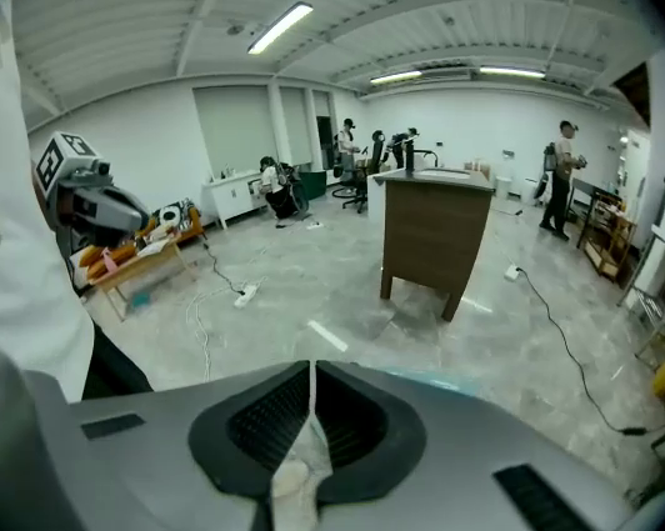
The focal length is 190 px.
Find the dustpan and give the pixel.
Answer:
(430, 377)

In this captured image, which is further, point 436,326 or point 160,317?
point 160,317

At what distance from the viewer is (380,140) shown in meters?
2.24

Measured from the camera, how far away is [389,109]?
4.04 metres

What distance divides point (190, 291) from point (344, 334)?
1401 millimetres

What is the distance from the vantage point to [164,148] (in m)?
1.90

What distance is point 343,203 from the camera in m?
3.18

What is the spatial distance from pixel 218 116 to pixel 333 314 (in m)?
3.59

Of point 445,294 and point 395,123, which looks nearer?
point 445,294

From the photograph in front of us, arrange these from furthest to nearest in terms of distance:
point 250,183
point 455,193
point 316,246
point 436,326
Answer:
point 250,183, point 316,246, point 436,326, point 455,193

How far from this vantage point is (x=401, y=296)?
1.20m

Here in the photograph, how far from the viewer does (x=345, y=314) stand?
1124 mm

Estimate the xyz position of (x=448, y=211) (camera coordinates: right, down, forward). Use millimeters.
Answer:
(497, -228, 738)

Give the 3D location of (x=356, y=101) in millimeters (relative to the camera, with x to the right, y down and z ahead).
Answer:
(733, -4356, 4142)

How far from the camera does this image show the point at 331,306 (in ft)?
3.89

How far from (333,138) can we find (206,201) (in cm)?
335.0

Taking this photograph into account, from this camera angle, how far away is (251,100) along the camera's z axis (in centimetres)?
264.9

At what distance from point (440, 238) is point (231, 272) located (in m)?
1.66
